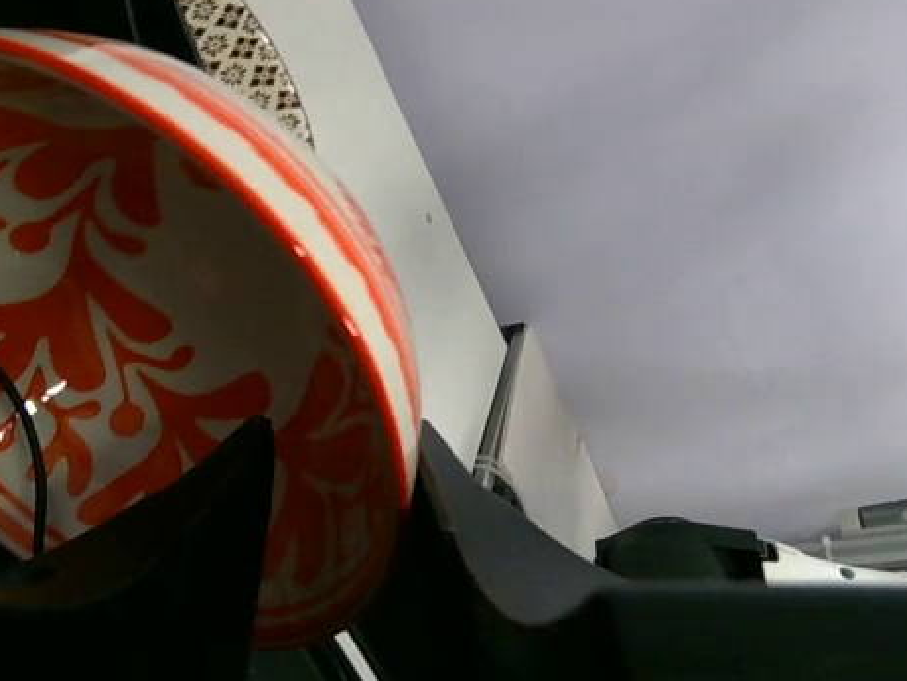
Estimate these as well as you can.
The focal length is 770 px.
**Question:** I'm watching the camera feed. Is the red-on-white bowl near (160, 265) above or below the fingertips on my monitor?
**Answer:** Above.

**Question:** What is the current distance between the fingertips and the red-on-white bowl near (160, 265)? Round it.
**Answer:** 5 centimeters.

